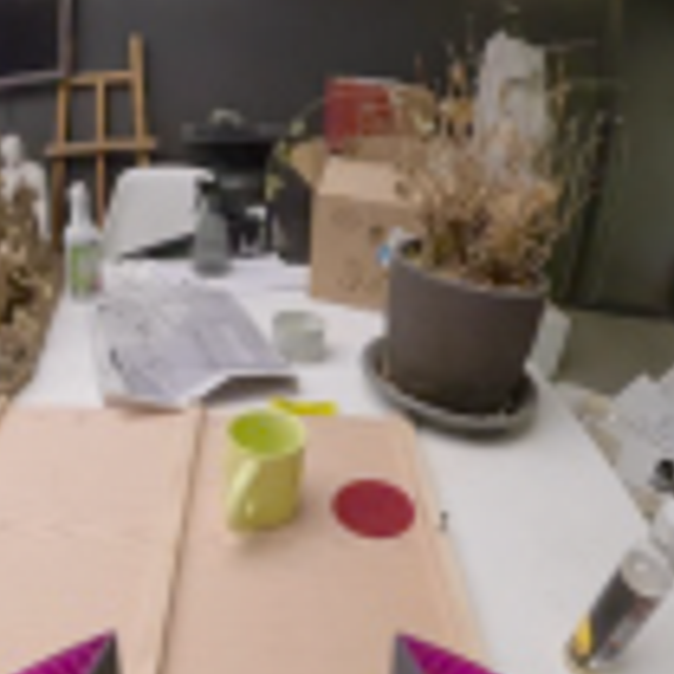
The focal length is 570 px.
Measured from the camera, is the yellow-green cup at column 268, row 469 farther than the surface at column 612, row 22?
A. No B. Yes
A
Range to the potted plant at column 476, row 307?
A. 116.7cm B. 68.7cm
B
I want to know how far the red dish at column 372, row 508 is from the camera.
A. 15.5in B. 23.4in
B
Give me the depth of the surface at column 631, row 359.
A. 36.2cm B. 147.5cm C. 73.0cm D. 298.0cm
D
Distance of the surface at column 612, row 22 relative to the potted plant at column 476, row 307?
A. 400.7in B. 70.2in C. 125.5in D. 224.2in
C
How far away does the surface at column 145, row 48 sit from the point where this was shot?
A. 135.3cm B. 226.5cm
B
